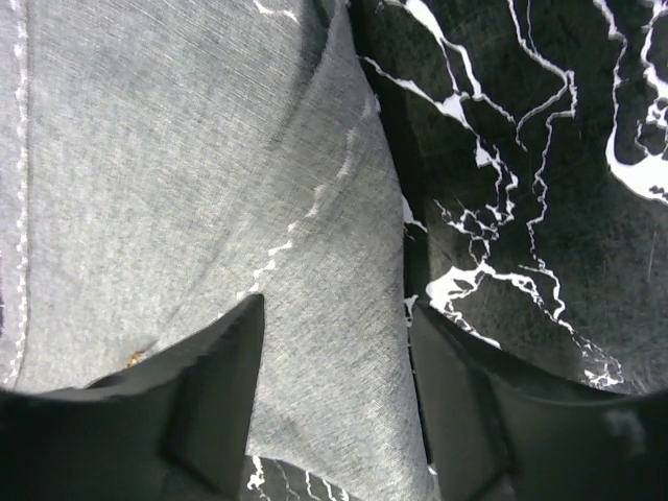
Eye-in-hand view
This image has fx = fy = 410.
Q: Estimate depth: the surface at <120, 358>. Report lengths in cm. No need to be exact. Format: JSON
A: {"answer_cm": 30}
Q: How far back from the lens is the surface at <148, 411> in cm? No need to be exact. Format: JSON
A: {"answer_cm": 6}
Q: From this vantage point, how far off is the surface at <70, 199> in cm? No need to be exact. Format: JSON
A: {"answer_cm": 24}
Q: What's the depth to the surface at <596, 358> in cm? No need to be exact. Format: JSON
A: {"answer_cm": 16}
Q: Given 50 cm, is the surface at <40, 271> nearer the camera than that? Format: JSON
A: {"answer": true}
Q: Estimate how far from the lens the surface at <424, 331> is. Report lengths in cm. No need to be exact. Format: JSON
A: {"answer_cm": 13}
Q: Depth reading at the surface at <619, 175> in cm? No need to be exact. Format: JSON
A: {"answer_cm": 13}
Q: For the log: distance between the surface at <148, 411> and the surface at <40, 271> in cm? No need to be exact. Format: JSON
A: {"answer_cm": 29}
